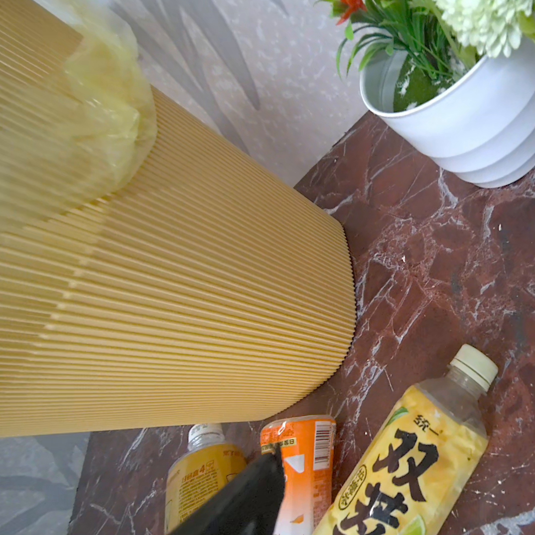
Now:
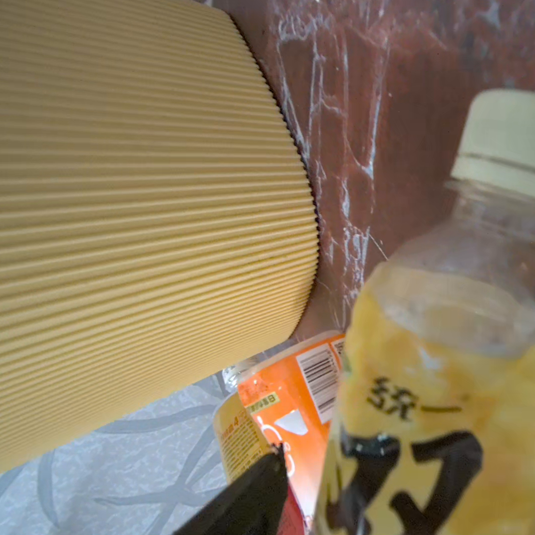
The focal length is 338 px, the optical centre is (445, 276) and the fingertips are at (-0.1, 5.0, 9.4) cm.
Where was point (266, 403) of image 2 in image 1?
[286, 444]
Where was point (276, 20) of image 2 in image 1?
[375, 250]
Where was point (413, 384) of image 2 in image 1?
[430, 419]
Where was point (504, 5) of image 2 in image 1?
[479, 315]
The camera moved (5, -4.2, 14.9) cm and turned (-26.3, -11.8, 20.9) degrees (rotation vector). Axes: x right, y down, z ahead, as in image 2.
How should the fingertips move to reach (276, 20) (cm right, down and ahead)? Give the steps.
In image 1: (375, 250)
Lens distortion: small
With the camera's turn undone = (375, 250) rotated by (26.3, 11.8, -20.9) degrees = (405, 101)
Disparity in x = 405 − 276 = 129 px
Pixels from centre = 405 − 445 = -40 px
Depth = (focal length × move right − pixels from centre × move ahead) ÷ disparity = (338 × 5 − (-40) × 14.9) ÷ 129 = (1690 − (-596)) ÷ 129 = 2286 ÷ 129 = 17.7 cm
Right of the camera ≈ -8.8 cm
Down from the camera ≈ -12.6 cm
Offset = (right, down, depth) − fingertips = (-8.8, -12.6, 17.7) − (-0.1, 5.0, 9.4) = (-8.7, -17.6, 8.3) cm
Between the fingers? no
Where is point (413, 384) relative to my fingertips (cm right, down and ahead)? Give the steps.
In image 1: (430, 419)
Lens distortion: small, but non-square pixels can throw off triangulation
Estimated depth ≈ 5.9 cm
Right of the camera = (x − centre x) × depth ÷ focal length = (413 − 445) × 5.9 ÷ 338 = -0.6 cm
Down from the camera = (y − centre y) × depth ÷ focal length = (384 − 276) × 5.9 ÷ 338 = 1.9 cm
Offset = (right, down, depth) − fingertips = (-0.6, 1.9, 5.9) − (-0.1, 5.0, 9.4) = (-0.5, -3.1, -3.5) cm
Between the fingers? no
